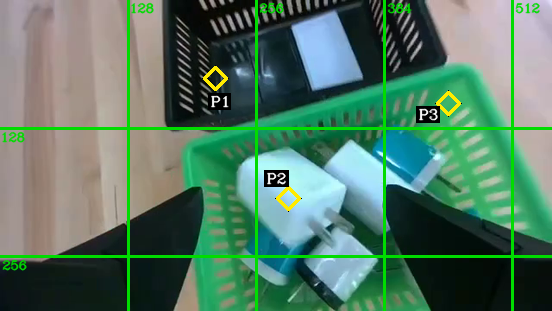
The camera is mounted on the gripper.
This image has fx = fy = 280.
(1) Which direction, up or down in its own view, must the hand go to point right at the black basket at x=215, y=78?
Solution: up
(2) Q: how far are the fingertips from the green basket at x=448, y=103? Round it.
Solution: approximately 10cm
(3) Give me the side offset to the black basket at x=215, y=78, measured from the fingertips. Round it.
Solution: left by 6cm
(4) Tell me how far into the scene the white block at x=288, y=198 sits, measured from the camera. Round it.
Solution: approximately 15cm
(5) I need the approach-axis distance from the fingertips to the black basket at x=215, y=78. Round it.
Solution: approximately 13cm
